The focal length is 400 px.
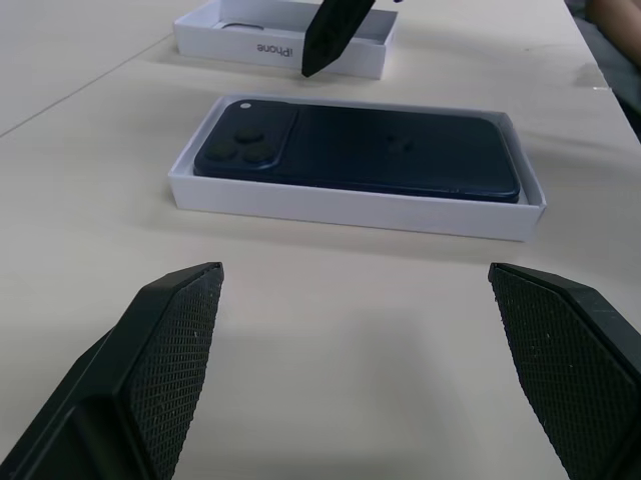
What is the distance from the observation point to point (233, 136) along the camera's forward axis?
20.2 centimetres

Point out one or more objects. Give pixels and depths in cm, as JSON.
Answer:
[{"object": "white box", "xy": [351, 206], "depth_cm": 18.0}]

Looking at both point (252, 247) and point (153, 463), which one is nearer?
point (153, 463)

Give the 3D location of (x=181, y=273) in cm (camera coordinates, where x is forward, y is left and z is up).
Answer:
(8.9, 3.2, -0.7)

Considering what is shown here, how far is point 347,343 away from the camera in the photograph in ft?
0.449

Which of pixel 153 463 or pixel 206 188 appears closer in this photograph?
pixel 153 463

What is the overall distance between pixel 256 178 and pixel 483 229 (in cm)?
10.8

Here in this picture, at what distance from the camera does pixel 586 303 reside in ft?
0.232

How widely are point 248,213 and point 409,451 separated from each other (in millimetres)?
123

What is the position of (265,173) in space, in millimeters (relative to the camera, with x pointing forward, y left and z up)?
(184, 26, 32)

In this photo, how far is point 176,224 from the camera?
18.3 cm

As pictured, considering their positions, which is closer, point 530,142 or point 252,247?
point 252,247

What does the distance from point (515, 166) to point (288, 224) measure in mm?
122

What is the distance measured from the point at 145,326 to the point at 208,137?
0.157 m

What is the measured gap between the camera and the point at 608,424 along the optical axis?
2.37 inches

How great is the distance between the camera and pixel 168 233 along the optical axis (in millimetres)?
179

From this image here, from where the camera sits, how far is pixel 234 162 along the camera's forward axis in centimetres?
18.8

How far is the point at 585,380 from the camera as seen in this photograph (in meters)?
0.066
